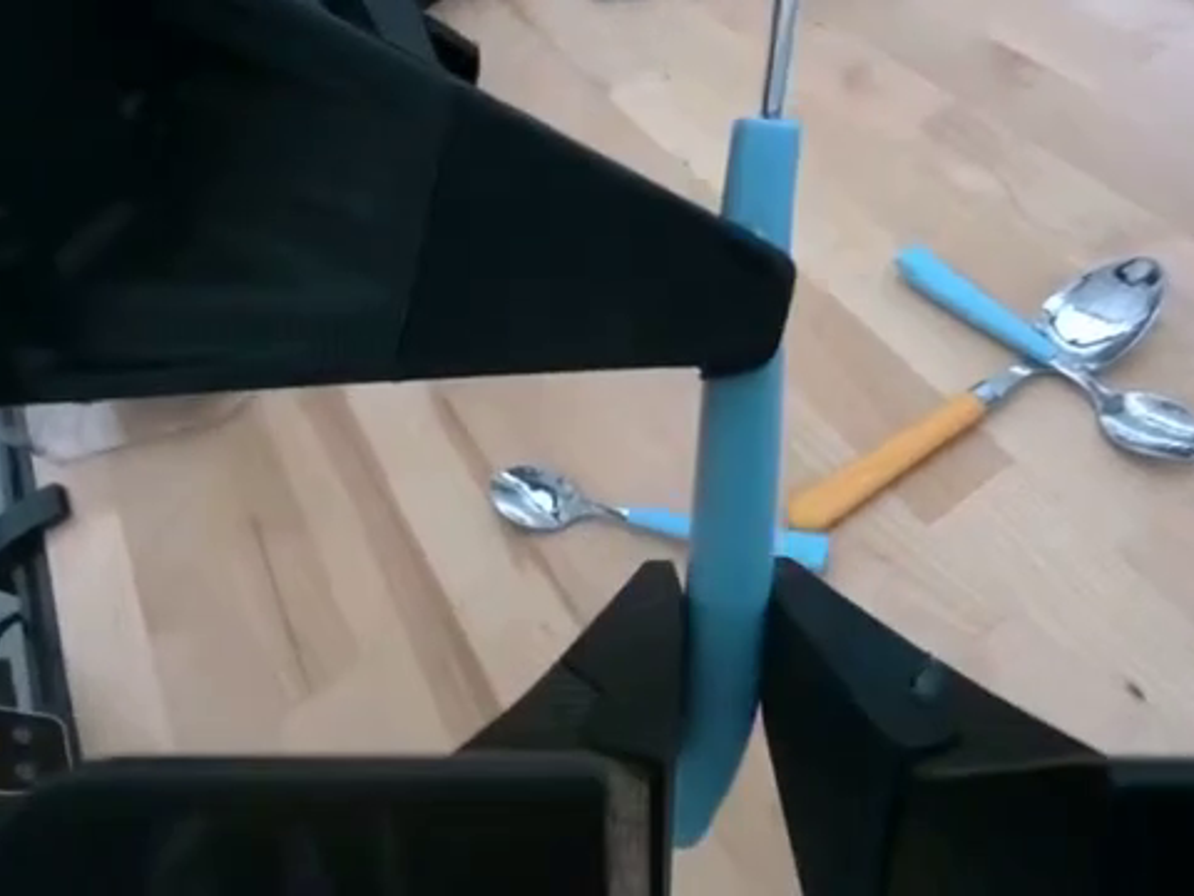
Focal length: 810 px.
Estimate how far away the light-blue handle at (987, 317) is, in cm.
38.5
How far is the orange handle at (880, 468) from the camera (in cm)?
35.1
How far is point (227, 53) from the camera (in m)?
0.075
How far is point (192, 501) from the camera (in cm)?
43.6
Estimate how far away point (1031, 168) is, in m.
0.409
